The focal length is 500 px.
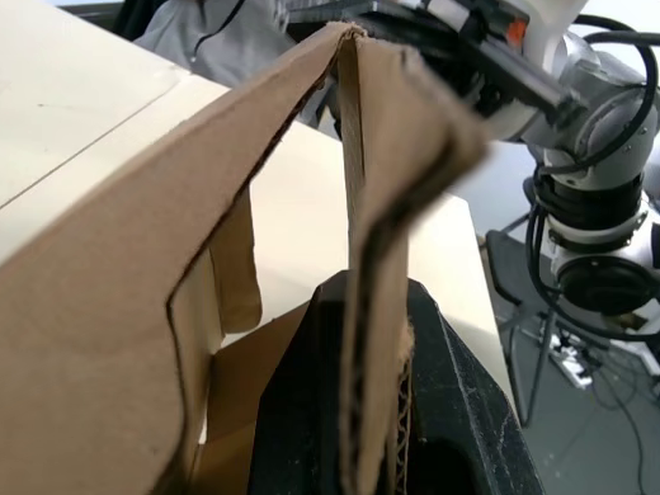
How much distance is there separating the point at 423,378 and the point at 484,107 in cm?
17.2

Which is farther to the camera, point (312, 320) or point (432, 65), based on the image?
point (432, 65)

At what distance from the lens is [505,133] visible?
0.232 metres

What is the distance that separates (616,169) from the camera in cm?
29.3

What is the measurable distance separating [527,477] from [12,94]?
1.642 feet

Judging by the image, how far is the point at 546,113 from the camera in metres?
0.181

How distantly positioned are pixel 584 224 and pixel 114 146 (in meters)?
0.379

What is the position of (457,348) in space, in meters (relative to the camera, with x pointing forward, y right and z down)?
(0.074, 0.019, 0.015)

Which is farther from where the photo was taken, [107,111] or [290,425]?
[107,111]

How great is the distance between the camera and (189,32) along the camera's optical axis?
35.85 inches

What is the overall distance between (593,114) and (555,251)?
0.123 m

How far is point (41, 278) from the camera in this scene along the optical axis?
0.213 ft

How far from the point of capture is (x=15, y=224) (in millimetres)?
314

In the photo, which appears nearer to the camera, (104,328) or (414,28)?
(104,328)

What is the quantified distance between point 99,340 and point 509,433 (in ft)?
0.177

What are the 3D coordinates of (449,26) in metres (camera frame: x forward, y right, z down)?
(0.192, 0.046, -0.085)

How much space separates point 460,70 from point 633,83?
0.126m

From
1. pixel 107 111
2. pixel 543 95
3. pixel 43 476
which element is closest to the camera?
pixel 43 476

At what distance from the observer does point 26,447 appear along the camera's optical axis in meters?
0.060

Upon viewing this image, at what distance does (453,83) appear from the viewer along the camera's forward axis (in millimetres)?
207

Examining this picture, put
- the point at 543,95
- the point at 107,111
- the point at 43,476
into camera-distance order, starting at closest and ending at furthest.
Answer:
1. the point at 43,476
2. the point at 543,95
3. the point at 107,111

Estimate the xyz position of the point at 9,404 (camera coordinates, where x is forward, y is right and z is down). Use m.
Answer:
(0.060, -0.040, 0.019)

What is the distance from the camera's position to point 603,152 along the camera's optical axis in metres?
0.280
